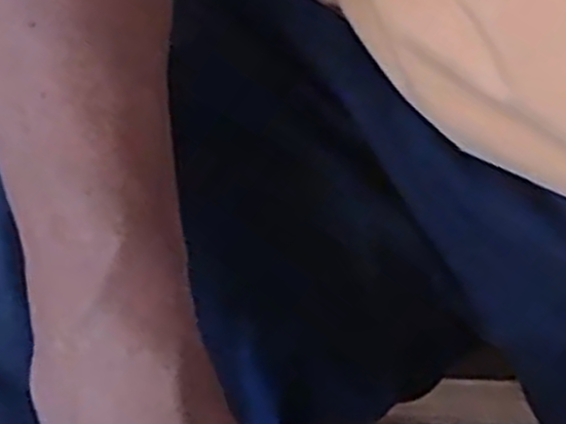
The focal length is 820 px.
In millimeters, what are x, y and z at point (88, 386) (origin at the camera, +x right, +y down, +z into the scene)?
(-51, 45, 213)

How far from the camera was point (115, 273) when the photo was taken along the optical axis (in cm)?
21.0

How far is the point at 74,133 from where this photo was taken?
8.48 inches

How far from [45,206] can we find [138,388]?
5.4 centimetres

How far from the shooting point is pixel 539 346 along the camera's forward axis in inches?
12.27

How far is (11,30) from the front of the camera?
0.213m

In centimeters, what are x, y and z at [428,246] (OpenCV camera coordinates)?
(5.1, 1.2, 30.4)

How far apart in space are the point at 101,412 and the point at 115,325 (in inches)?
0.90

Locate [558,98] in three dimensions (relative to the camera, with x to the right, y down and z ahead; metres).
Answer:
(0.071, -0.030, 0.221)

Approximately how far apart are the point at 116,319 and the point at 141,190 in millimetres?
34

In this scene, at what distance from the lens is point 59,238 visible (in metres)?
0.215

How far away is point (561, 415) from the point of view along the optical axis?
1.079ft

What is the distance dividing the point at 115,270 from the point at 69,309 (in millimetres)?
17

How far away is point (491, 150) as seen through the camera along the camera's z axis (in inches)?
9.97

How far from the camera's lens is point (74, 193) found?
0.215m

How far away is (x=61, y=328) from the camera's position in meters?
0.216
